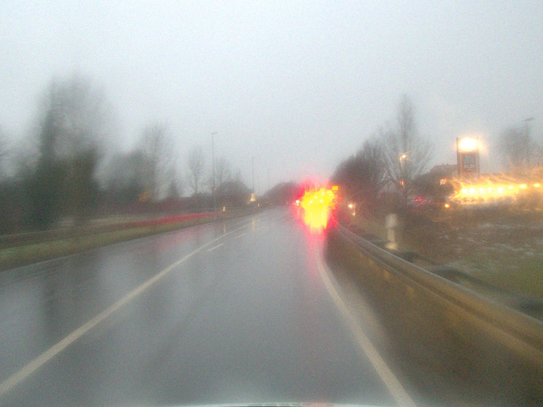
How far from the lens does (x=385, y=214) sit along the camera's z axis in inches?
331

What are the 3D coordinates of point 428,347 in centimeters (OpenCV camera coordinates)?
(176, 155, 621)

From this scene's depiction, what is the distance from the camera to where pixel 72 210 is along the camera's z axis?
26096mm

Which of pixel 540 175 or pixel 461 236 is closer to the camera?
pixel 461 236

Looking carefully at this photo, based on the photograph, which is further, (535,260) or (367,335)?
(535,260)

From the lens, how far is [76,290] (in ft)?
84.6

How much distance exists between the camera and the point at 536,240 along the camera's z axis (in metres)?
23.4

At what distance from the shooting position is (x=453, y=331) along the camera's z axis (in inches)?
254

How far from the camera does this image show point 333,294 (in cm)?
916

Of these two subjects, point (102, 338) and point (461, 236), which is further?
point (461, 236)

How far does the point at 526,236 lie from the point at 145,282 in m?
20.7

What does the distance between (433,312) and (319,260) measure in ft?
20.9

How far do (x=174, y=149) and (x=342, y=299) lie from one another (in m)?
34.2

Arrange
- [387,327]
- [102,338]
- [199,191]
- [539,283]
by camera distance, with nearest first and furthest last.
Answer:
[102,338], [387,327], [539,283], [199,191]

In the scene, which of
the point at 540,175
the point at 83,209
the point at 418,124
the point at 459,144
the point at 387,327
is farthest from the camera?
the point at 459,144

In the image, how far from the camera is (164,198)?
4141 cm

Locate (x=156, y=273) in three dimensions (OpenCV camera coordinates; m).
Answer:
(-2.33, 1.35, 11.12)

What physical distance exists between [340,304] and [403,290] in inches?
83.4

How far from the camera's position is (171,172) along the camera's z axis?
41.9 m

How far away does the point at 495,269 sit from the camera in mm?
15352

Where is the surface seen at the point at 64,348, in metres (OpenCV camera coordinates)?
(-2.15, 1.44, 5.66)

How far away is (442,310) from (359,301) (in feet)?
3.96

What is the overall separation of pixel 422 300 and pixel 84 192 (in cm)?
2080
